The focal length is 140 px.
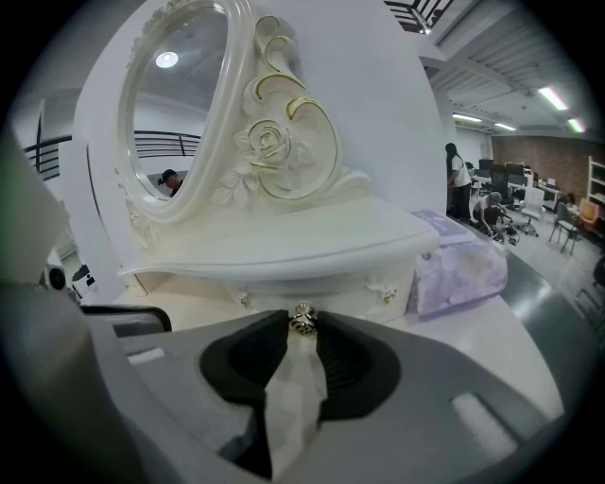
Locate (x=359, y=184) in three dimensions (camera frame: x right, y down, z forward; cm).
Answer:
(7.5, -7.7, 17.4)

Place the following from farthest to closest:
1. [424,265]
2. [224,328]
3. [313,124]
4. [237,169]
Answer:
1. [237,169]
2. [313,124]
3. [424,265]
4. [224,328]

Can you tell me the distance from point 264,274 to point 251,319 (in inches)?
1.22

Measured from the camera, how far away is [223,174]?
0.655 feet

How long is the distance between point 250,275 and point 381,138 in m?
0.233

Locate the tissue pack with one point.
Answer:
(460,263)

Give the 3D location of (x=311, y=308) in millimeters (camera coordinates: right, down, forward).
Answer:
(7, 53, 109)

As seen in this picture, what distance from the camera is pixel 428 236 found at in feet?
0.225

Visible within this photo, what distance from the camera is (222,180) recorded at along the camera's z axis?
8.04 inches

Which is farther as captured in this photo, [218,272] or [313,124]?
[313,124]

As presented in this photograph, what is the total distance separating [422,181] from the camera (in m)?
0.179

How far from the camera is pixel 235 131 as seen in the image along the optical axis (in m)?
0.166

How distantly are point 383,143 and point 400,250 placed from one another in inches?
7.21

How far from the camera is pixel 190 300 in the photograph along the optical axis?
0.224 meters

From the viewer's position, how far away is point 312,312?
0.351 feet

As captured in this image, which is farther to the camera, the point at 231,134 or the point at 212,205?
the point at 212,205

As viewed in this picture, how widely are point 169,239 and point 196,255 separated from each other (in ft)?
0.910

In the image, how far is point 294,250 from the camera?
92mm
